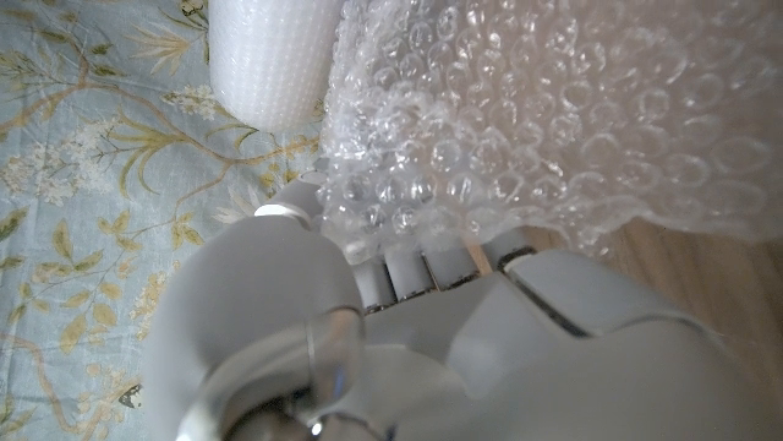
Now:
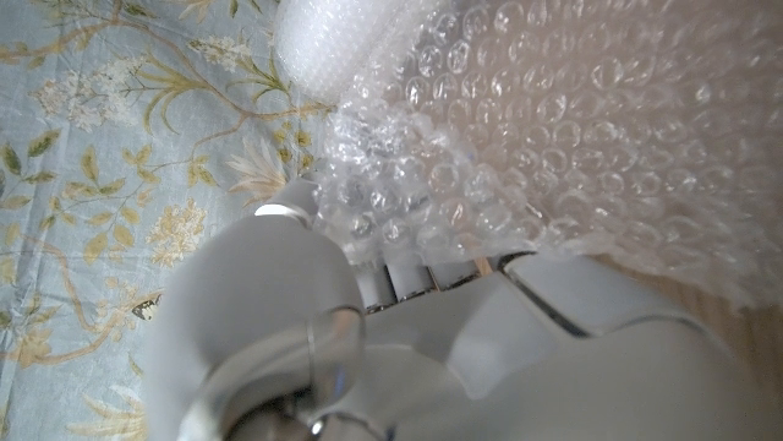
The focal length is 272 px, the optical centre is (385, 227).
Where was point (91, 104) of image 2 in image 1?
[60, 175]
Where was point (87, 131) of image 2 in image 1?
[57, 205]
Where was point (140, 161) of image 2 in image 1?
[118, 229]
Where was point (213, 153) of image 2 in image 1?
[198, 209]
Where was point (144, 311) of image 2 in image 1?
[133, 398]
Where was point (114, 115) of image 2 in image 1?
[86, 184]
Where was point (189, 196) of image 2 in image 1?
[174, 260]
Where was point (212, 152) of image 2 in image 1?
[196, 208]
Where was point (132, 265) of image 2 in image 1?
[116, 346]
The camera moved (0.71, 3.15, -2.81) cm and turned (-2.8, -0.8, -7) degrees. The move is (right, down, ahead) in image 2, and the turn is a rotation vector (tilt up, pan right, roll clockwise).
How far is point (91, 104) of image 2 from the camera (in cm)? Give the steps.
Match in image 1: (60, 175)
Lens distortion: small, but non-square pixels can throw off triangulation
Depth ≈ 42.1 cm
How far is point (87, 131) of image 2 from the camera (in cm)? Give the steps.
Match in image 1: (57, 205)
Lens distortion: small, but non-square pixels can throw off triangulation
Depth ≈ 41.2 cm
